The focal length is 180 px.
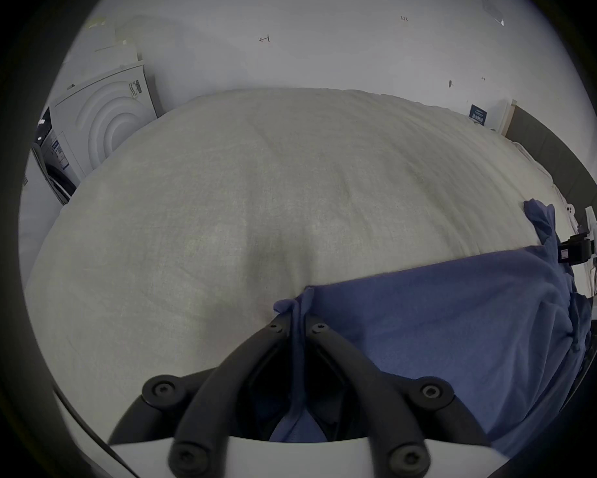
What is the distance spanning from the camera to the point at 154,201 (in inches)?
6.44

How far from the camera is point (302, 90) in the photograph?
52.4 centimetres

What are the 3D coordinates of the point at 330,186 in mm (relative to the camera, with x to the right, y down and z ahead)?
(30, -48, 164)

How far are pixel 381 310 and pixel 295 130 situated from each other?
0.261 meters

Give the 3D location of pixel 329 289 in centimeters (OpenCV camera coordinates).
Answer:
(1.9, 3.1, 11.1)

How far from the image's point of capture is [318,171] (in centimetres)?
17.9

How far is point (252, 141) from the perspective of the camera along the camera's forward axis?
228mm

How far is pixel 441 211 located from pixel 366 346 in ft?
0.483

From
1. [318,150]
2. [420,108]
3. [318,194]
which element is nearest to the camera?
[318,194]

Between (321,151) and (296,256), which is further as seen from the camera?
(321,151)

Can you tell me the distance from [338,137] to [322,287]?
0.702 feet

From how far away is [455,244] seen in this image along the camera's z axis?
4.92 inches

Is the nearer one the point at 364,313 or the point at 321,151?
the point at 364,313

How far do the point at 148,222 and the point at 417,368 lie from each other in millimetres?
257

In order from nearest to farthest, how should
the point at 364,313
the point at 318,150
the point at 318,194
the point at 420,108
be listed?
the point at 364,313, the point at 318,194, the point at 318,150, the point at 420,108

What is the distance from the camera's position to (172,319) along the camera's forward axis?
3.80 inches

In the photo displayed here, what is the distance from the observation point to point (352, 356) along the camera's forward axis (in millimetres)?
64

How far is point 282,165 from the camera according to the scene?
0.613 feet

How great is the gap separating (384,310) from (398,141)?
26.0 cm

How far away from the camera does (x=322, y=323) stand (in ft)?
0.300

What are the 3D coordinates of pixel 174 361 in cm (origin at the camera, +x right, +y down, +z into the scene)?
(-7.7, 7.6, 8.1)

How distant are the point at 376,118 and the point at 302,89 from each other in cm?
45.6

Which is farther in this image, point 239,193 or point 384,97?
point 384,97
